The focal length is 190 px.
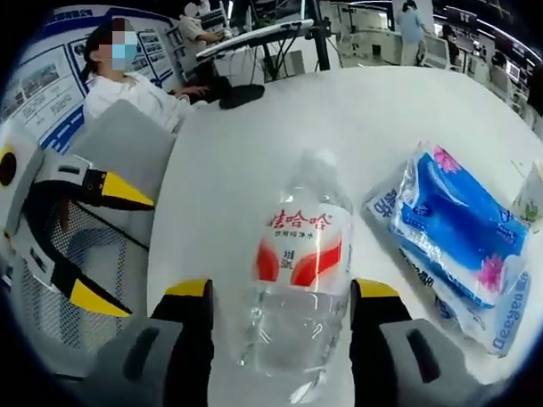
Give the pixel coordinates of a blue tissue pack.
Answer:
[450,225]

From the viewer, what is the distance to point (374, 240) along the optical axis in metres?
0.13

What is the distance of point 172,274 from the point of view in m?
0.15

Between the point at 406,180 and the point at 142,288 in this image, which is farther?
the point at 142,288

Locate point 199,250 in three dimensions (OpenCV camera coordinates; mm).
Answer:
(-68, 45, 165)

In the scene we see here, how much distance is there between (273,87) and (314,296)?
1.407 feet

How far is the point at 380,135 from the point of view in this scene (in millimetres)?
200

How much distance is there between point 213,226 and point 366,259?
14.0 centimetres

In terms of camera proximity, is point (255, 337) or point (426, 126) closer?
point (255, 337)

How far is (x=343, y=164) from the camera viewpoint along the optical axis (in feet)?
0.61

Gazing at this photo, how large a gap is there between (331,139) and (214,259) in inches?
7.38

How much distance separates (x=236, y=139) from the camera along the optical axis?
262 millimetres

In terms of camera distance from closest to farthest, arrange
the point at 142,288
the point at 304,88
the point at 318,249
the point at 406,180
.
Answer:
1. the point at 318,249
2. the point at 406,180
3. the point at 142,288
4. the point at 304,88

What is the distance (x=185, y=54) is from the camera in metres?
2.70

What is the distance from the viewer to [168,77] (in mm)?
2718

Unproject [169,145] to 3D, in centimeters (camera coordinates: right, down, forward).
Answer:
(-20.8, -11.6, 33.0)

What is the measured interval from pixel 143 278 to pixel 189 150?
0.21 m

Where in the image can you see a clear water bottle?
(300, 282)

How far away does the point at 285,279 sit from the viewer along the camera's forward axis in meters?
0.08
